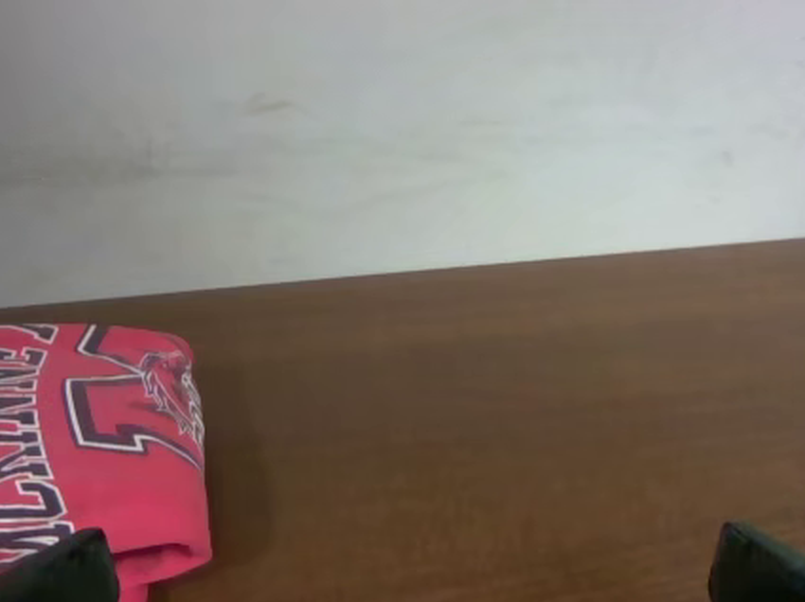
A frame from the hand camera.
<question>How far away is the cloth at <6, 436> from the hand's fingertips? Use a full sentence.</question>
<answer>The cloth at <6, 436> is located 267 millimetres from the end effector's fingertips.</answer>
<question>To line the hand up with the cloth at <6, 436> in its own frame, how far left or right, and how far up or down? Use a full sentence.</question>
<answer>Move the gripper 191 millimetres to the left and 91 millimetres down.</answer>
